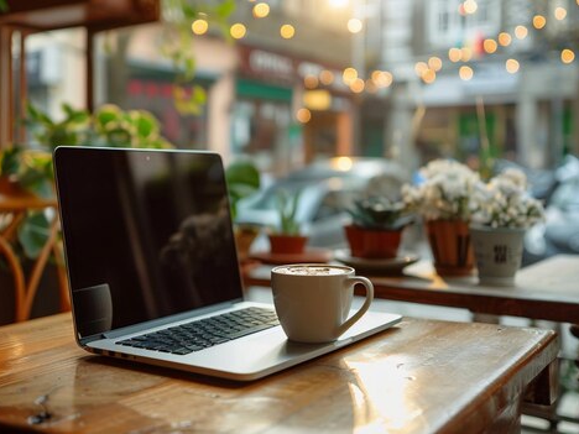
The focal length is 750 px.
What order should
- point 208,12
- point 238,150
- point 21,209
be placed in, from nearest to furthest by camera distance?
point 21,209 < point 208,12 < point 238,150

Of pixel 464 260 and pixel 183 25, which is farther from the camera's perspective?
pixel 183 25

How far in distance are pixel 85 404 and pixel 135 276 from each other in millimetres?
352

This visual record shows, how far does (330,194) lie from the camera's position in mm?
6808

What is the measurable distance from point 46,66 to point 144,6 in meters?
5.72

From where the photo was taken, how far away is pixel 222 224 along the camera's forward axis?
135cm

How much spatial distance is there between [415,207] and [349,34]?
14.1 m

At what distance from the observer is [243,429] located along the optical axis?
0.72 m

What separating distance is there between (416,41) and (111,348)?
16.1 meters

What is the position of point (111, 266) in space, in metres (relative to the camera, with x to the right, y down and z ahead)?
(-0.26, 0.07, 1.09)

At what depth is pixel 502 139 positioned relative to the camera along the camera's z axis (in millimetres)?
17308

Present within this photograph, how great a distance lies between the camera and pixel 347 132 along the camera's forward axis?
53.0 ft

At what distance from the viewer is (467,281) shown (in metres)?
1.96

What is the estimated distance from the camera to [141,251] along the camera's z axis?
1.15 metres

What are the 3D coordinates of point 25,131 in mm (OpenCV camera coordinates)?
(-1189, -384, 3324)

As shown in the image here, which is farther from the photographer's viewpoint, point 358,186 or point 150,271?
point 358,186

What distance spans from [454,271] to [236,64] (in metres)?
10.1

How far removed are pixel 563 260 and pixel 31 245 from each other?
1.74 m

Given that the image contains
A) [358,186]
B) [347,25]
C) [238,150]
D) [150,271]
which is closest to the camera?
[150,271]

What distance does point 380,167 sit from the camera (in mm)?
8098

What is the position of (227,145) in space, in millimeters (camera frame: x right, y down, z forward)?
(-985, -1130, 11752)

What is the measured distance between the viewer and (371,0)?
53.2ft
